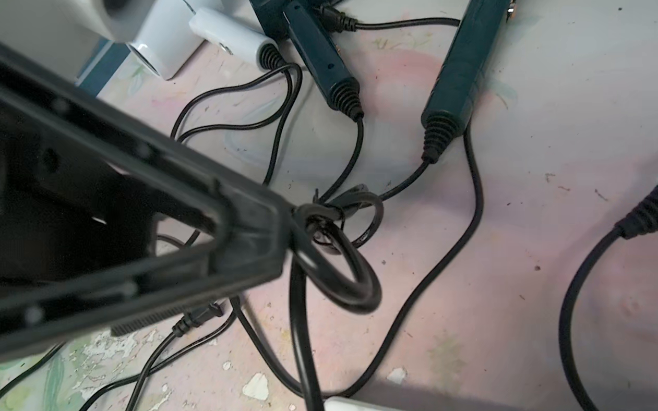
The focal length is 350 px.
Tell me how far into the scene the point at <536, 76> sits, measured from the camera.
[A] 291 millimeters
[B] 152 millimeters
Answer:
[A] 291 millimeters
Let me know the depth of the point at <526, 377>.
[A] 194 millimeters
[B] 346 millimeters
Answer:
[A] 194 millimeters
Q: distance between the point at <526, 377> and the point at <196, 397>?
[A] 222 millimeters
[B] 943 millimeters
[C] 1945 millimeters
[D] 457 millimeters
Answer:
[A] 222 millimeters
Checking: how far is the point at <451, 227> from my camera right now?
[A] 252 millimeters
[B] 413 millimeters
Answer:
[A] 252 millimeters
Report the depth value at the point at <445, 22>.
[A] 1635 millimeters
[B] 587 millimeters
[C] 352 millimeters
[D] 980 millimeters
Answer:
[C] 352 millimeters
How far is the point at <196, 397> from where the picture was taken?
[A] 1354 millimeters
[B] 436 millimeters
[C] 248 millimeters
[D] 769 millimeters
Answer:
[C] 248 millimeters
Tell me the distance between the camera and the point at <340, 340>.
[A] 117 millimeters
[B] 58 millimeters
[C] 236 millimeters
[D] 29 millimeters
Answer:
[C] 236 millimeters
